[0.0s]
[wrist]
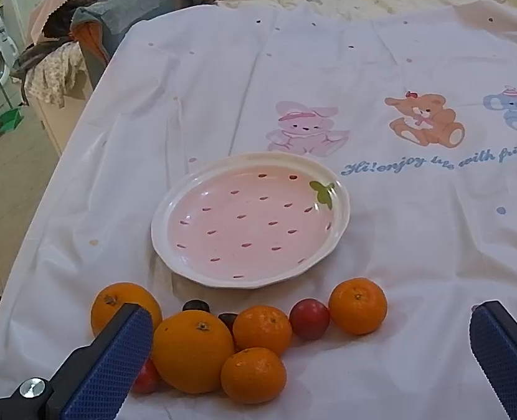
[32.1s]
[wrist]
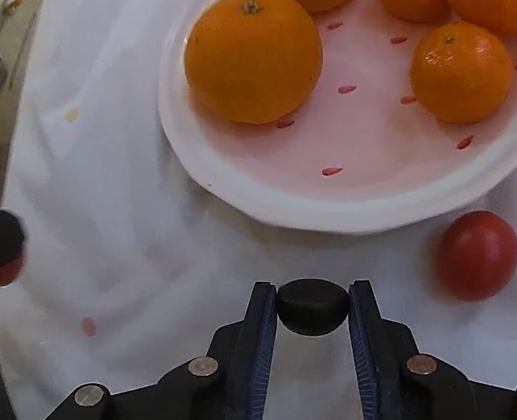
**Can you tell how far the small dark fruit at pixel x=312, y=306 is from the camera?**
11.5 cm

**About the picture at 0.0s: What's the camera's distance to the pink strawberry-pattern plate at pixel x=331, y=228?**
35.6 cm

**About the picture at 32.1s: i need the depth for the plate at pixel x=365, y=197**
14.1 cm

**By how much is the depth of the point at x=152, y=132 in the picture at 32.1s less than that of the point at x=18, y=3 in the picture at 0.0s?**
210.6 cm

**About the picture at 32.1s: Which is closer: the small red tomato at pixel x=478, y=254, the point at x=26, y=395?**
the small red tomato at pixel x=478, y=254

